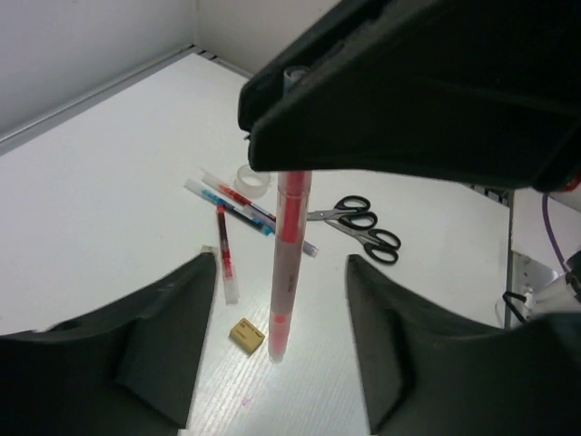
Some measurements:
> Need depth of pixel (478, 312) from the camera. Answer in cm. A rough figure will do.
48 cm.
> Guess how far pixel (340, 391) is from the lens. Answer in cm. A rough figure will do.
37 cm.
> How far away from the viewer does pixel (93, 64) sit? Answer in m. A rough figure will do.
0.60 m.
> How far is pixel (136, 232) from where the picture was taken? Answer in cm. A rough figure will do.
44 cm.
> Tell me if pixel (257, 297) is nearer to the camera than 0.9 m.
Yes.
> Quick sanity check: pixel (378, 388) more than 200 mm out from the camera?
No.
